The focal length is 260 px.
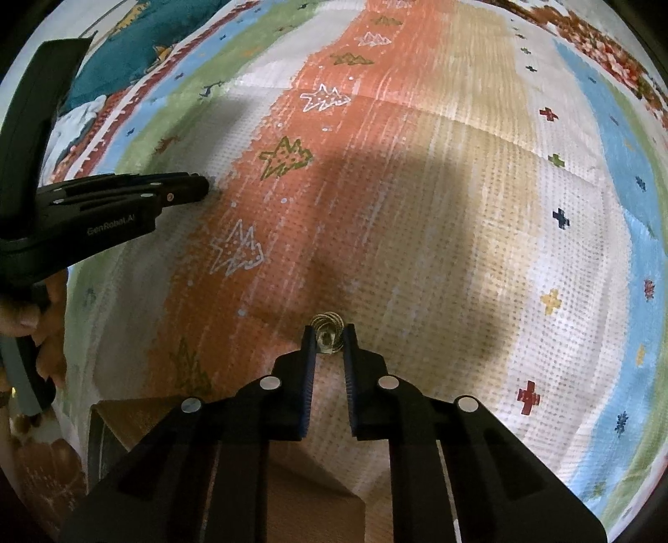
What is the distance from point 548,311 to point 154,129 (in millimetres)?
388

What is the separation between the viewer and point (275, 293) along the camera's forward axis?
0.443 feet

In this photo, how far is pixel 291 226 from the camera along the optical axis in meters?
0.143

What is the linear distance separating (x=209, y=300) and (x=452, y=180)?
0.533ft

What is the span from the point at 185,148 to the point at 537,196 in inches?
10.83

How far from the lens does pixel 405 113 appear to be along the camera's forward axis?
153 mm

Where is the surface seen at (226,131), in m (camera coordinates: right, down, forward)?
(-0.087, -0.117, 0.175)

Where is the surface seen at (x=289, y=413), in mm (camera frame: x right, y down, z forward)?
(-13, 42, 68)

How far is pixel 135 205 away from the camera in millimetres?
88

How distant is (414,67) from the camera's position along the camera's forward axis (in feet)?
0.548

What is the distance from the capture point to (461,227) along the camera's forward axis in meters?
0.128

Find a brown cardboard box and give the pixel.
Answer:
(125, 422)

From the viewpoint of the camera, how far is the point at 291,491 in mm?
105

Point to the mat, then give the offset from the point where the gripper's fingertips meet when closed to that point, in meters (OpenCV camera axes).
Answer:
(459,208), offset (0.071, -0.074, 0.002)

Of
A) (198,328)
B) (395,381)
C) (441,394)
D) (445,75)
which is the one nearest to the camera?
(395,381)

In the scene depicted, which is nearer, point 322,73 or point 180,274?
point 180,274

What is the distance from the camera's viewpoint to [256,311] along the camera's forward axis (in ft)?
0.440

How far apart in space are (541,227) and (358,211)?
11.7 cm

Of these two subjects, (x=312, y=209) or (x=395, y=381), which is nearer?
(x=395, y=381)
